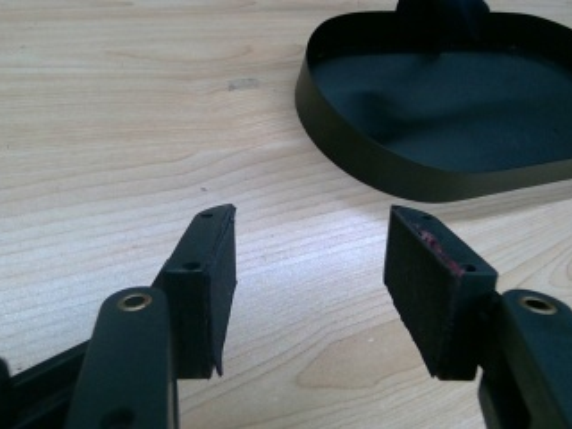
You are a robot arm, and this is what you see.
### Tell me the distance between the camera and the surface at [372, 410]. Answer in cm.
16.2 cm

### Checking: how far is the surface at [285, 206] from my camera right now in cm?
21.0 cm

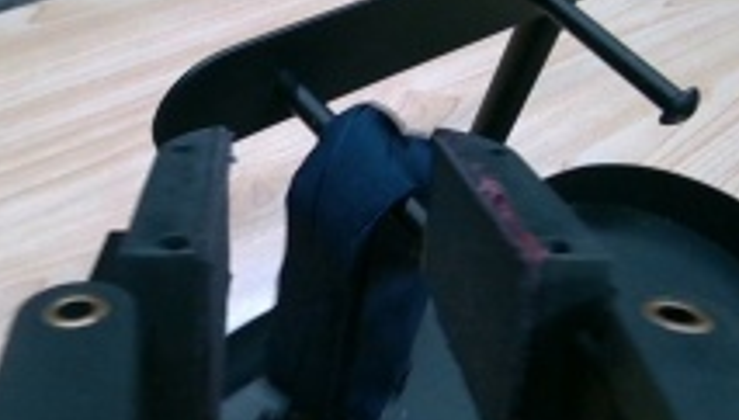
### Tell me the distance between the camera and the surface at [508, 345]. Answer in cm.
7.9 cm

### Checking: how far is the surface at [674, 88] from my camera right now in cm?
15.2 cm

